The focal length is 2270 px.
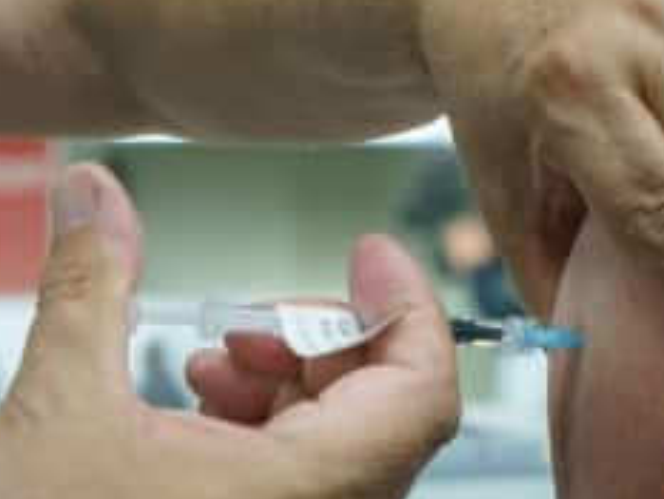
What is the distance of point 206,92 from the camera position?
1.44 meters

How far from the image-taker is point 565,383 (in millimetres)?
1071

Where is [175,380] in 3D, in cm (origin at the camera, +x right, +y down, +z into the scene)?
(-17, 14, 243)

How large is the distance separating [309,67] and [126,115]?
25 cm

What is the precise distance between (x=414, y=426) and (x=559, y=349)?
0.20m

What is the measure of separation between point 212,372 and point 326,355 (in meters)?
0.06

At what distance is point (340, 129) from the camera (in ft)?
4.74

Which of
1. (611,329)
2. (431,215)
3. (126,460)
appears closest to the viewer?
(126,460)

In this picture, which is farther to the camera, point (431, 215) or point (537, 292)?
point (431, 215)

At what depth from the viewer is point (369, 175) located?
12856mm

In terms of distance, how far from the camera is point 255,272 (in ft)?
50.0

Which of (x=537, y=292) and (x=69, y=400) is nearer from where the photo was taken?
(x=69, y=400)

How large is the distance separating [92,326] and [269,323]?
3.1 inches

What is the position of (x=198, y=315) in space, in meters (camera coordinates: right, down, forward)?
(-0.06, 0.03, 0.98)

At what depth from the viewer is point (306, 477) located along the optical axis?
0.85 m

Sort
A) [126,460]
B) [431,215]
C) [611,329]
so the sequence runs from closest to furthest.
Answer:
[126,460] < [611,329] < [431,215]

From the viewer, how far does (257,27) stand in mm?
1339

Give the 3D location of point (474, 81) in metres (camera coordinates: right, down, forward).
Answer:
(0.06, -0.07, 1.01)

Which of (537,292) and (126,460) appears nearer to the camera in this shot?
(126,460)

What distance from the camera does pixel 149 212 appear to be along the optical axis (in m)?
15.5

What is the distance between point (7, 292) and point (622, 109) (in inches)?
203

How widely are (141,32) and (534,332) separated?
496 mm

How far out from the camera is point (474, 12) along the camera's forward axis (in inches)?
39.9
